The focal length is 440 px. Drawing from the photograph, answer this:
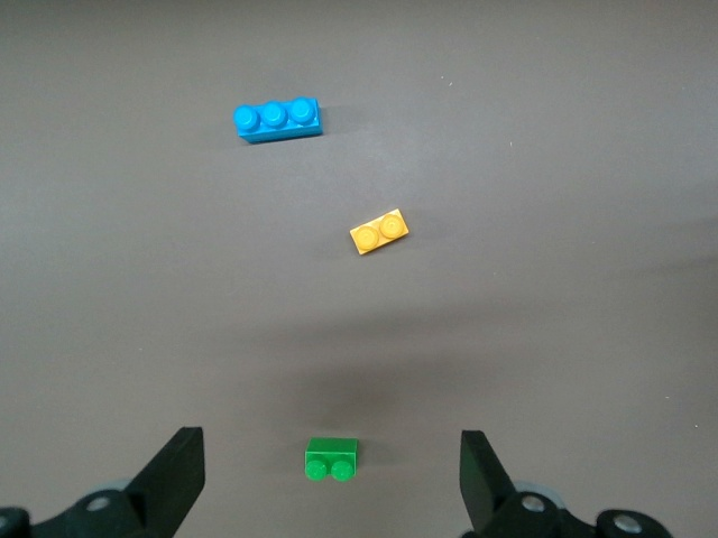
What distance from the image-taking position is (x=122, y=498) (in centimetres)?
10.7

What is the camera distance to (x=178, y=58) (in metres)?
0.523

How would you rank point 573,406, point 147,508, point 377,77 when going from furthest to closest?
point 573,406 > point 377,77 > point 147,508

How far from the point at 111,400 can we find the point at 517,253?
1.835ft

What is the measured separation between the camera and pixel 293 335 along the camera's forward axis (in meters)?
0.554

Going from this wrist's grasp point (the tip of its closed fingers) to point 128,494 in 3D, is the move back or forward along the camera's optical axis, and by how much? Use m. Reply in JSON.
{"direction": "back", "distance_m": 0.052}

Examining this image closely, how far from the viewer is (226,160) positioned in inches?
21.02

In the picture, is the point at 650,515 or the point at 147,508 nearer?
the point at 147,508

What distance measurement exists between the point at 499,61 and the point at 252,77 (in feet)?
0.971

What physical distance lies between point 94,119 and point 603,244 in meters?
0.646

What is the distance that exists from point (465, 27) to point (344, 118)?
176mm

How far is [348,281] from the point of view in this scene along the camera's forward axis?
1.789ft

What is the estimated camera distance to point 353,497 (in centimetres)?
57.6

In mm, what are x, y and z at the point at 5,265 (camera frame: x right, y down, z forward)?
(-460, -11, 555)

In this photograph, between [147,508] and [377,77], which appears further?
[377,77]

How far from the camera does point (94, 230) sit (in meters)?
0.547

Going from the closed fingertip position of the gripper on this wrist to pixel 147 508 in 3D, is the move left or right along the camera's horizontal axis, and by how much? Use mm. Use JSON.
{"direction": "left", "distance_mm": 46}

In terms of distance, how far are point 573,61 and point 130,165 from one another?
55.2 cm

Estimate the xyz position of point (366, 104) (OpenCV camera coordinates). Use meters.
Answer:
(0.005, -0.204, 0.523)

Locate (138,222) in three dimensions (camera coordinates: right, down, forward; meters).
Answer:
(-0.282, -0.065, 0.545)

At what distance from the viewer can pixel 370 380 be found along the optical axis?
55.7 centimetres

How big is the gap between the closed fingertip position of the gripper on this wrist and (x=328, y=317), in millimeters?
388

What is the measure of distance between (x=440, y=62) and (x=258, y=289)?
354mm

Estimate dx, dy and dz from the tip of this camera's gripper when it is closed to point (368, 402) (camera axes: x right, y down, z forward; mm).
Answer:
(18, 104, 397)

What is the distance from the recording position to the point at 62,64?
1.729ft

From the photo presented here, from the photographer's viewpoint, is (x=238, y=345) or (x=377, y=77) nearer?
(x=377, y=77)

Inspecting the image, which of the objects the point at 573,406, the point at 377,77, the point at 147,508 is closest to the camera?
the point at 147,508
